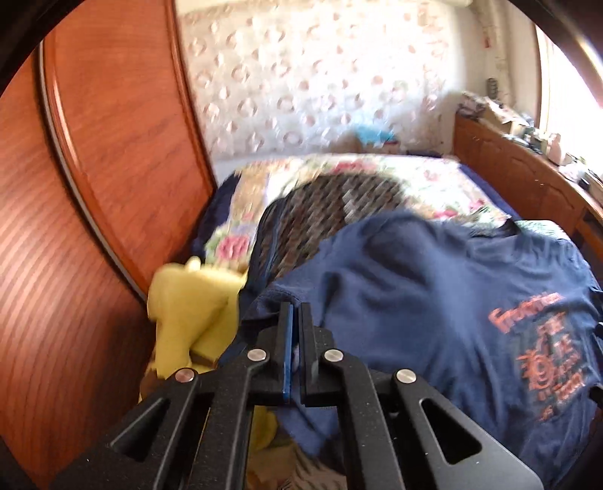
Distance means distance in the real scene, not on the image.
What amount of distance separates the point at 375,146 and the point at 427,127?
2.054 feet

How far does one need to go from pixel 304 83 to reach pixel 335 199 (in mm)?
1690

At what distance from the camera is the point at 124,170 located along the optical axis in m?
0.47

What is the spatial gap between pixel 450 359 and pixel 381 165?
1152mm

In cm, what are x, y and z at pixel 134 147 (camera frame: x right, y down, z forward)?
(-46.7, -30.7, 50.1)

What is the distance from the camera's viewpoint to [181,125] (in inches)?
29.81

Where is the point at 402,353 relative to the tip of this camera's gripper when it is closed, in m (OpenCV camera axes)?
(0.072, 0.032, 0.004)

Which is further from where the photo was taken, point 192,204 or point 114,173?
point 192,204

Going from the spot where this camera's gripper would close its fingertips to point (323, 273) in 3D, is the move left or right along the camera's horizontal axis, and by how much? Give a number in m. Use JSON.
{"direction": "right", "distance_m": 0.023}

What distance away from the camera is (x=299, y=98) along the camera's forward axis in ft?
4.98

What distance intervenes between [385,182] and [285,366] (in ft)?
0.93

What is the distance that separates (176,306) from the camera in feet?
1.02

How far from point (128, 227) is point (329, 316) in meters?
0.60

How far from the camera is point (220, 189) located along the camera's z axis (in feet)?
3.33

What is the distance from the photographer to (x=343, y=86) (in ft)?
4.72

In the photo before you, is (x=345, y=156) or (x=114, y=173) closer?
(x=114, y=173)

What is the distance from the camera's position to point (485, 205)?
77.8 centimetres

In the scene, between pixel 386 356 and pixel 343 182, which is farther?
pixel 343 182

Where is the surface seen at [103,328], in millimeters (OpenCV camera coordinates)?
(-451, 175, 386)

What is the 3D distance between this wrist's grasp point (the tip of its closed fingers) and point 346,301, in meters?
0.05

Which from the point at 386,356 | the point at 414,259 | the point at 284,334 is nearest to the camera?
the point at 284,334

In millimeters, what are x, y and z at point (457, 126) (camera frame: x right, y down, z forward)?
(1456, -1151, 1485)

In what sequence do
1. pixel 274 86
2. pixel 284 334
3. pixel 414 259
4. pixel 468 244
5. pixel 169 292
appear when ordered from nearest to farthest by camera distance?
1. pixel 284 334
2. pixel 414 259
3. pixel 468 244
4. pixel 169 292
5. pixel 274 86

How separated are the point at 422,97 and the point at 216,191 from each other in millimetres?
1779

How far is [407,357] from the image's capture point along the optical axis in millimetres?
133

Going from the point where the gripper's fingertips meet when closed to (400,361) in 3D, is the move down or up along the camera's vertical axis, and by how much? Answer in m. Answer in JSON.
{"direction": "down", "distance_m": 0.036}

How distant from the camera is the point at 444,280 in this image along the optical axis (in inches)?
7.43
